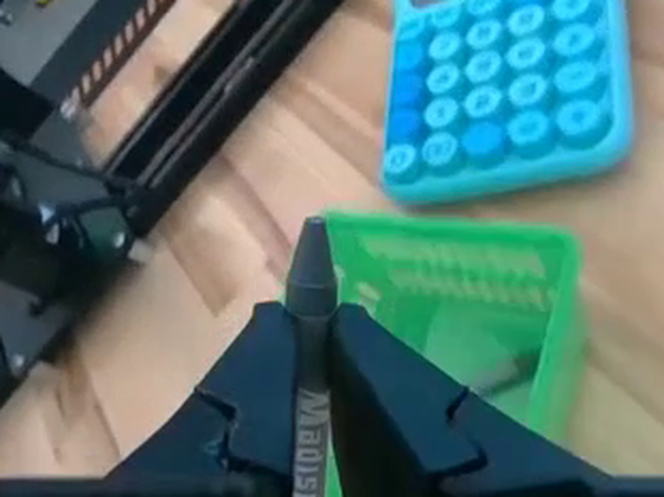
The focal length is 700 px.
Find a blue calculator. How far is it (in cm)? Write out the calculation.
Pixel: (509, 77)
Edge pixels: (394, 50), (627, 24)
Size in the image = sqrt((627 - 394)**2 + (50 - 24)**2) = 234 px
Real size ~ 10.5 cm
Distance = focal length * real size / size in the image = 700 * 10.5 / 234 = 31.4 cm
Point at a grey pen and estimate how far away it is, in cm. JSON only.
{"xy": [310, 282], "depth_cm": 10.1}
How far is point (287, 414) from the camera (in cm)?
7.0
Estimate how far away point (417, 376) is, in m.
0.08
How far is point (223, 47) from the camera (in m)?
0.48
